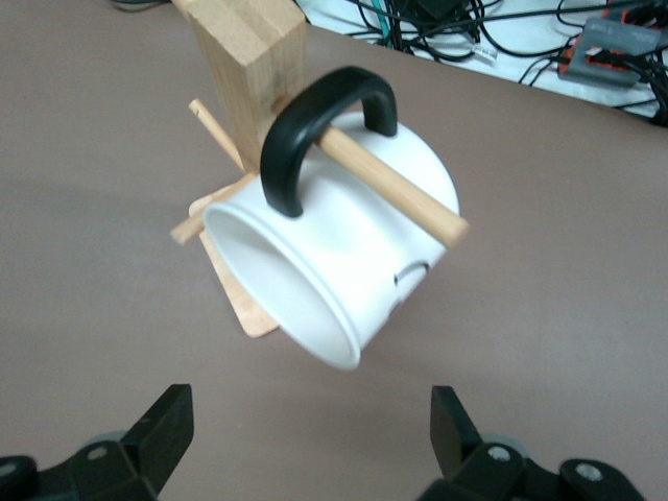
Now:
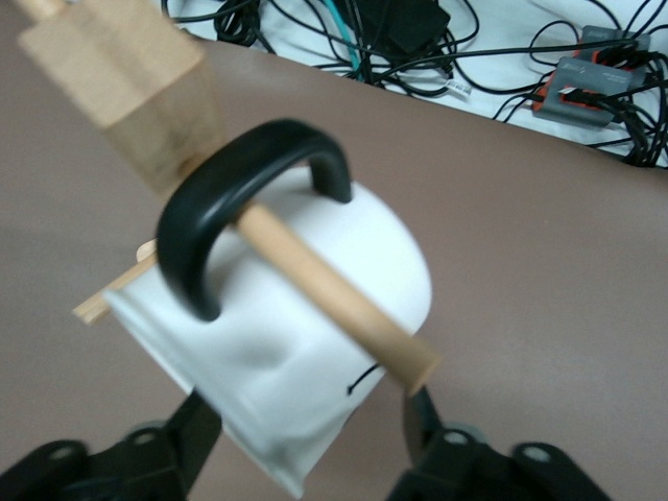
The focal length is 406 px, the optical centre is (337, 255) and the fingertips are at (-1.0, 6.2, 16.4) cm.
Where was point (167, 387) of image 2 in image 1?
[220, 328]
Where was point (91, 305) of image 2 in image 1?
[184, 227]
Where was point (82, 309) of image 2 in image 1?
[177, 231]
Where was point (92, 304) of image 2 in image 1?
[185, 226]
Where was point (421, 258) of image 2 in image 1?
[450, 180]
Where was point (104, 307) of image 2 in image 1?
[197, 227]
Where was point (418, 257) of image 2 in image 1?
[446, 182]
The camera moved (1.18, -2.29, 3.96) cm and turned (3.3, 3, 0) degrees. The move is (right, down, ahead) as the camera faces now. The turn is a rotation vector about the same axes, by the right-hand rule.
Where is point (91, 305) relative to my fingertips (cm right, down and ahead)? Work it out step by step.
Same point in image 1: (184, 227)
Lens distortion: small
With the camera's turn undone = (184, 227) rotated by (-3.3, -3, 0) degrees = (160, 250)
Shift in x = 160 - 91 = 69 px
Pixels from centre = 160 - 337 = -177 px
Depth = (focal length * move right - pixels from centre * move ahead) / shift = (406 * 1.18 - (-177) * 3.96) / 69 = (479.08 - (-700.92)) / 69 = 1180 / 69 = 17.1 cm
Right of the camera = (x - centre x) * depth / focal length = (91 - 337) * 17.1 / 406 = -10.4 cm
Down from the camera = (y - centre y) * depth / focal length = (305 - 255) * 17.1 / 406 = 2.1 cm
From the fingertips = (right, down, depth) - fingertips = (-10.4, 2.1, 17.1) - (-1.0, 6.2, 16.4) = (-9.4, -4.1, 0.7) cm
Between the fingers? no
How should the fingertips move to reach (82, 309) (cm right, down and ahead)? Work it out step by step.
Same point in image 1: (177, 231)
Lens distortion: small
With the camera's turn undone = (177, 231) rotated by (-3.3, -3, 0) degrees = (152, 254)
Shift in x = 152 - 82 = 70 px
Pixels from centre = 152 - 337 = -185 px
Depth = (focal length * move right - pixels from centre * move ahead) / shift = (406 * 1.18 - (-185) * 3.96) / 70 = (479.08 - (-732.6)) / 70 = 1211.68 / 70 = 17.3 cm
Right of the camera = (x - centre x) * depth / focal length = (82 - 337) * 17.3 / 406 = -10.9 cm
Down from the camera = (y - centre y) * depth / focal length = (309 - 255) * 17.3 / 406 = 2.3 cm
From the fingertips = (right, down, depth) - fingertips = (-10.9, 2.3, 17.3) - (-1.0, 6.2, 16.4) = (-9.9, -3.9, 0.9) cm
Between the fingers? no
